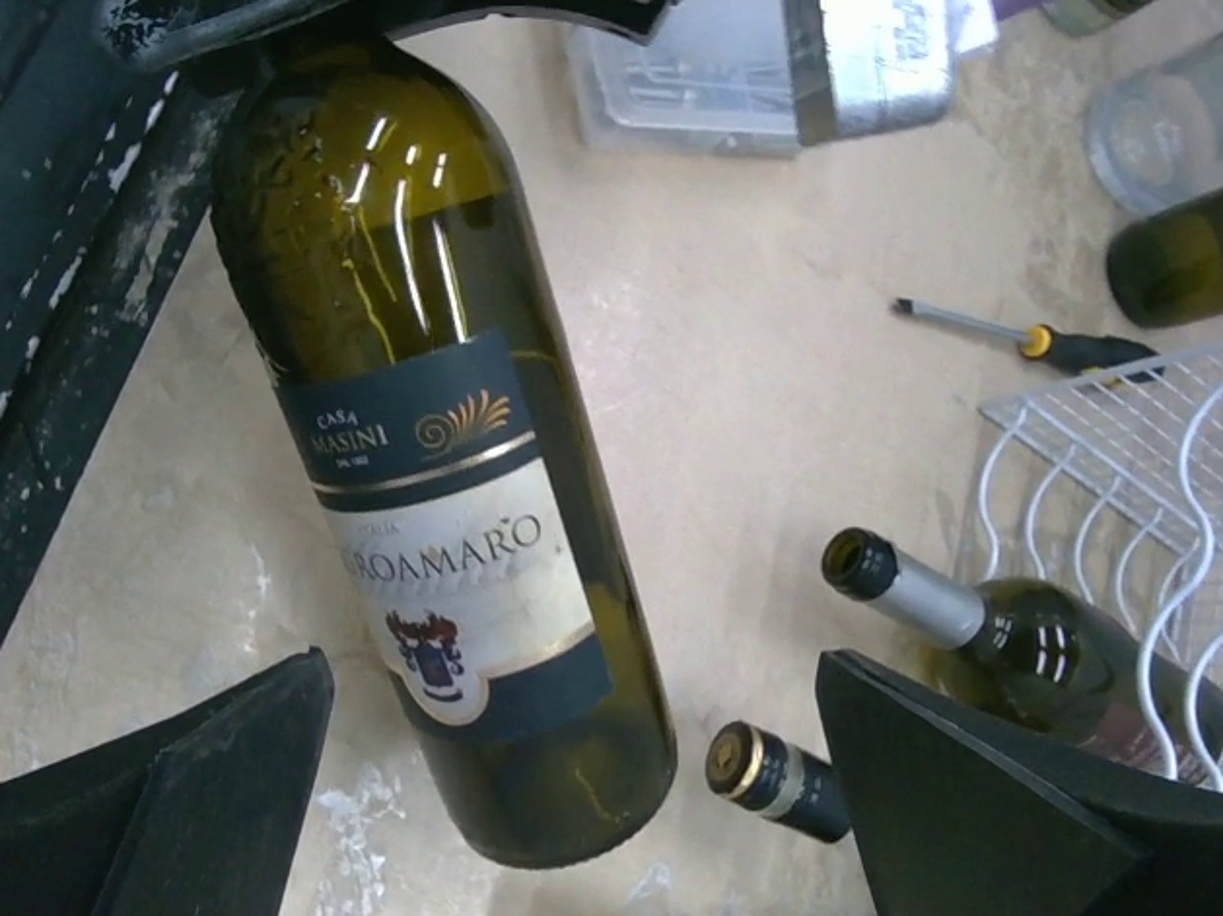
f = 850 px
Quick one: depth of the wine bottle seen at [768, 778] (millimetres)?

302

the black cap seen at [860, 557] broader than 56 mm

no

